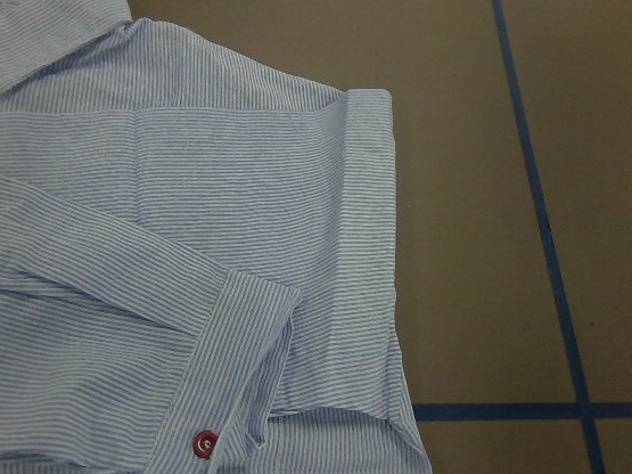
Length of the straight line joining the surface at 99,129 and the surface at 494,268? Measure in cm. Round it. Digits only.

27

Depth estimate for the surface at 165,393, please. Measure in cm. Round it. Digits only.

27

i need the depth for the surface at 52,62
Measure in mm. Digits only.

319

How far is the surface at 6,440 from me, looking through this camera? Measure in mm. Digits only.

240

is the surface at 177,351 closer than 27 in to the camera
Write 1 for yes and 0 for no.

1

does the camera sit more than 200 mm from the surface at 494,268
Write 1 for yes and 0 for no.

1

